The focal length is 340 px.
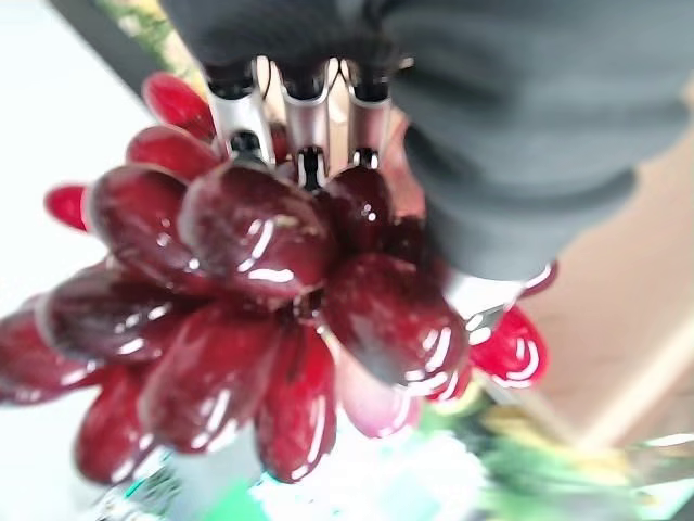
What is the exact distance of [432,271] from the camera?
0.274 feet

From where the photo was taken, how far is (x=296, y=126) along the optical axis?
5.03 inches

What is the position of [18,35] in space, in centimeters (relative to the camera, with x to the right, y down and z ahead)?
(-58.2, -42.4, 57.0)

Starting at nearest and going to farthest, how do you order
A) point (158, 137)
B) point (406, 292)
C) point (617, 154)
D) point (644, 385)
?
point (617, 154)
point (406, 292)
point (158, 137)
point (644, 385)

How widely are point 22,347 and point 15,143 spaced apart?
0.911m

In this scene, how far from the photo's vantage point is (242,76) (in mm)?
98

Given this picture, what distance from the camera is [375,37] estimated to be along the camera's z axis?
0.067 m

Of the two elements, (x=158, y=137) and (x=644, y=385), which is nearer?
(x=158, y=137)

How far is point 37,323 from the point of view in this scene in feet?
0.278

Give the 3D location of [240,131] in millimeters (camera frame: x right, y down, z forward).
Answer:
(-37, -49, 111)

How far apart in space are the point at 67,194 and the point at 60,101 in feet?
2.593

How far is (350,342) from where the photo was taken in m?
0.081

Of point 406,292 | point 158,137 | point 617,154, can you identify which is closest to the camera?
point 617,154

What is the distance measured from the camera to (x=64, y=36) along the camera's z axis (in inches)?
24.41

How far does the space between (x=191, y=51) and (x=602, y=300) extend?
0.811ft

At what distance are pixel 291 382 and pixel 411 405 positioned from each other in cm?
3.6

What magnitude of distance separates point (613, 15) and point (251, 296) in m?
0.083

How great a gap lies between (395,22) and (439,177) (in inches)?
1.07

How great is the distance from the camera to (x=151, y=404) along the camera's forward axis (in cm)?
7.8

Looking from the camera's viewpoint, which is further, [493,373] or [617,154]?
[493,373]

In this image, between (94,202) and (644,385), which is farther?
(644,385)

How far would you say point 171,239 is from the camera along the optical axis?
3.15 inches

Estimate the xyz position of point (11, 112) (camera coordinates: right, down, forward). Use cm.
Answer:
(-66.5, -32.5, 64.6)
